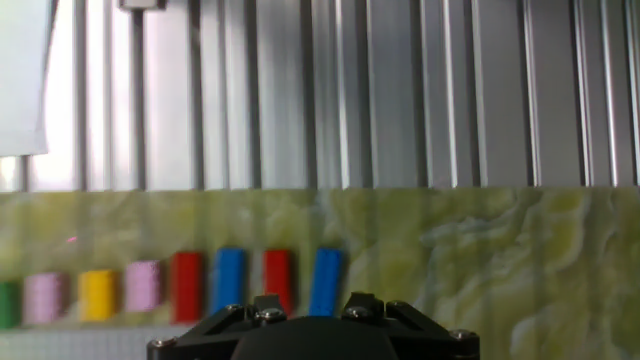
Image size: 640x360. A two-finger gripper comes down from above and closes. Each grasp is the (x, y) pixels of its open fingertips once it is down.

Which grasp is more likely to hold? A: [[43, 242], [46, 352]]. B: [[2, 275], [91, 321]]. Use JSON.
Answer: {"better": "A", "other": "blocked"}

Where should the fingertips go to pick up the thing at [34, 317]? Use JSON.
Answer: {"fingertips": [[37, 328], [55, 262]]}

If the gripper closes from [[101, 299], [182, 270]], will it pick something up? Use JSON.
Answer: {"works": false, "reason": "blocked"}

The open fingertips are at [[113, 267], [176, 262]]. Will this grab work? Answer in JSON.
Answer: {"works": false, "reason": "blocked"}

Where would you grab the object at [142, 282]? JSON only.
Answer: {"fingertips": [[137, 229], [152, 341]]}

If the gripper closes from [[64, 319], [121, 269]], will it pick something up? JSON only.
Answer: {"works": false, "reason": "slips"}

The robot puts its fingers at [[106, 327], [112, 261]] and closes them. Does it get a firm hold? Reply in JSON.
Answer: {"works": true}

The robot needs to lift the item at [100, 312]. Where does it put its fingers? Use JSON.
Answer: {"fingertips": [[88, 253], [113, 335]]}

